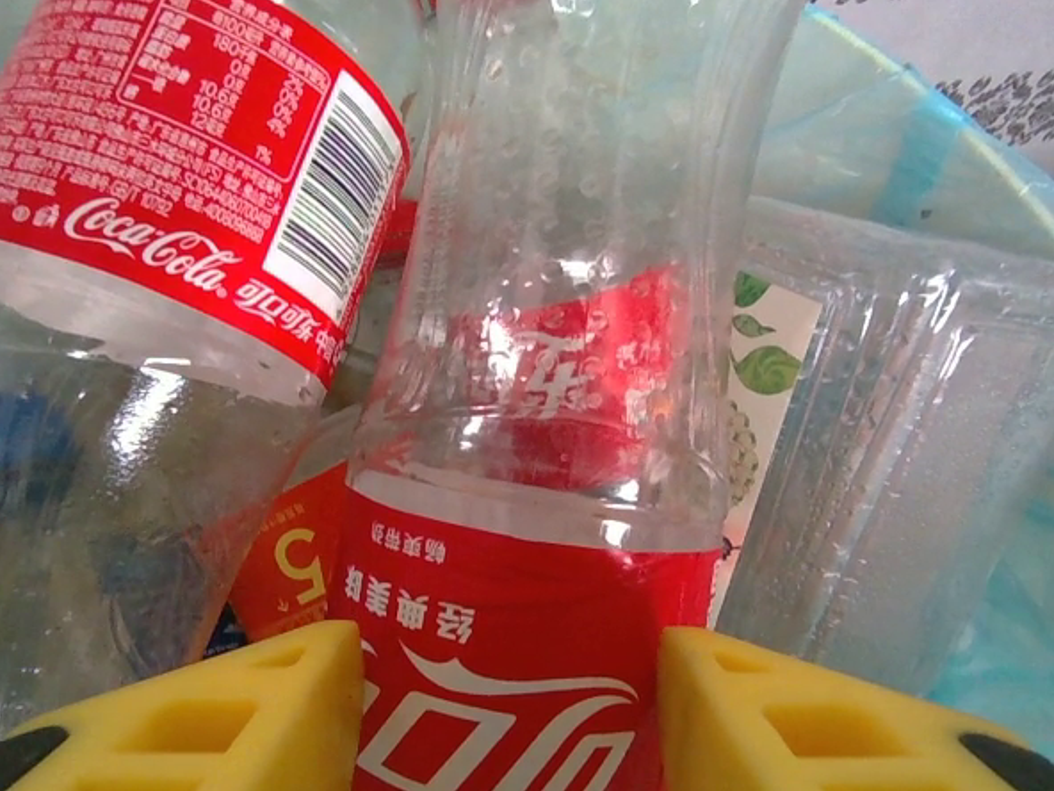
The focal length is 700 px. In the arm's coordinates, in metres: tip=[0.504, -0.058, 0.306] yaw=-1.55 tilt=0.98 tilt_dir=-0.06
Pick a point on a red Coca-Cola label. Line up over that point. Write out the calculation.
Red Coca-Cola label: at (535, 668)
Where the gripper would land: (510, 660)
Gap right in the image ≈ 0.002 m
Gap up in the image ≈ -0.002 m
Image right, in the arm's axes = (cos(yaw), sin(yaw)) = (cos(-1.55), sin(-1.55)) = (0.021, -1.000)
Image up, in the arm's axes = (-sin(yaw), cos(yaw)) = (1.000, 0.021)
Move = gap right × image right + gap up × image up = 0.002 × (0.021, -1.000) + (-0.002) × (1.000, 0.021) = (-0.002, -0.002) m
New position = tip + move = (0.504, -0.058) + (-0.002, -0.002) = (0.502, -0.060) m
Length of the move = √((-0.002)² + (-0.002)²) = 0.003 m
Lined up already (within 0.02 m)? 0.003 < 0.02, so yes
